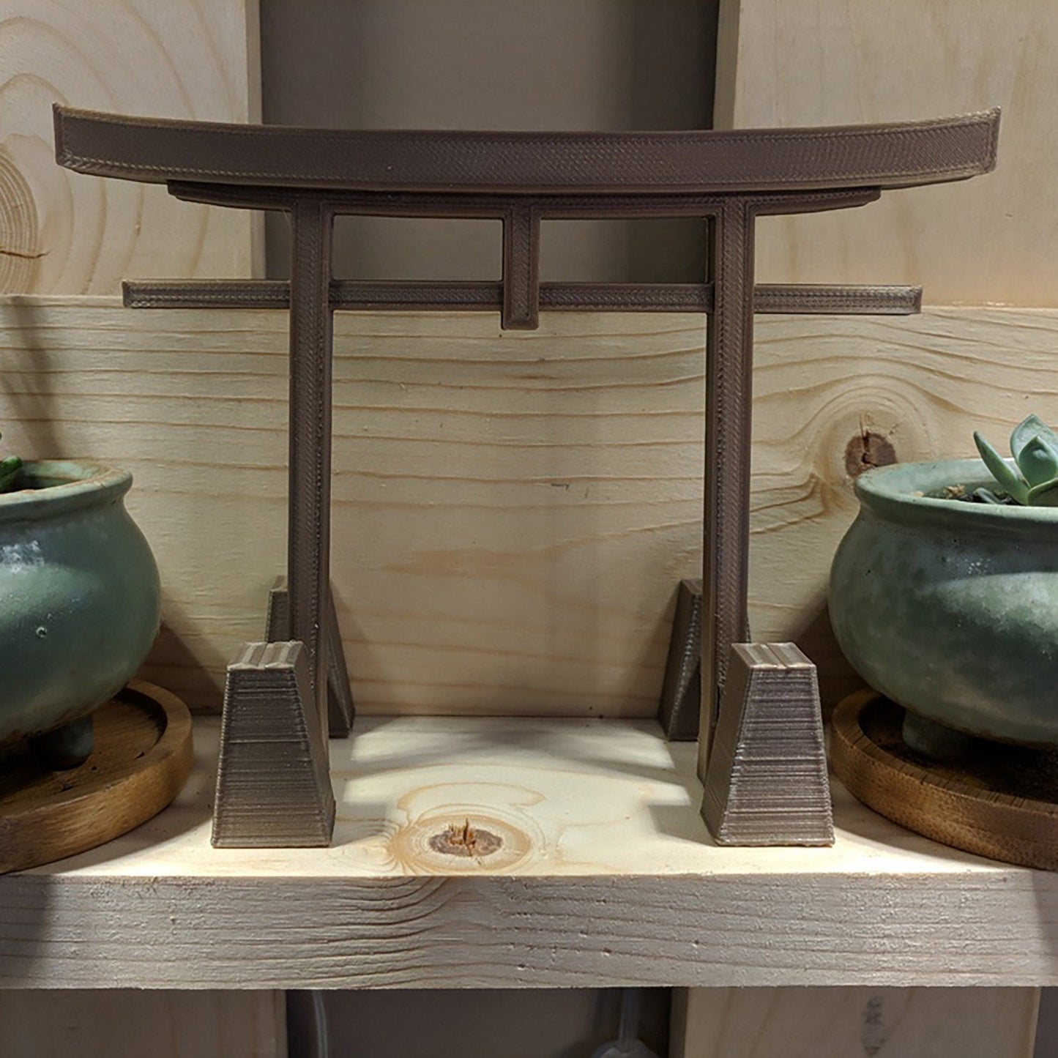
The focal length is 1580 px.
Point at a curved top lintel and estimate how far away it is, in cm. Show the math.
Position in the image: (525, 156)
Opposite edges: (55, 156), (995, 162)
Apparent size = √((995 - 55)² + (162 - 156)²) = 940 px
Physical size ≈ 17.2 cm
Depth = focal length × physical size / apparent size = 1580 × 17.2 / 940 = 28.9 cm
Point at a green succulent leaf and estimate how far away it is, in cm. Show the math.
Position in the image: (1002, 471)
Opposite edges: (974, 433), (1026, 503)
Apparent size = √((1026 - 974)² + (503 - 433)²) = 87 px
Physical size ≈ 1.7 cm
Depth = focal length × physical size / apparent size = 1580 × 1.7 / 87 = 30.9 cm
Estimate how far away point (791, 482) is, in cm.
34.5
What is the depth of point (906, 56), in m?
0.336
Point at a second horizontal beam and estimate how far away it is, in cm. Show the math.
Position in the image: (549, 299)
Opposite edges: (124, 292), (917, 299)
Apparent size = √((917 - 124)² + (299 - 292)²) = 793 px
Physical size ≈ 15.2 cm
Depth = focal length × physical size / apparent size = 1580 × 15.2 / 793 = 30.3 cm
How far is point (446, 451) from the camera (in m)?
0.342
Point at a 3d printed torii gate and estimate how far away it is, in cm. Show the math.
Position in the image: (518, 297)
Opposite edges: (131, 304), (995, 158)
Apparent size = √((995 - 131)² + (304 - 158)²) = 876 px
Physical size ≈ 16.5 cm
Depth = focal length × physical size / apparent size = 1580 × 16.5 / 876 = 29.8 cm
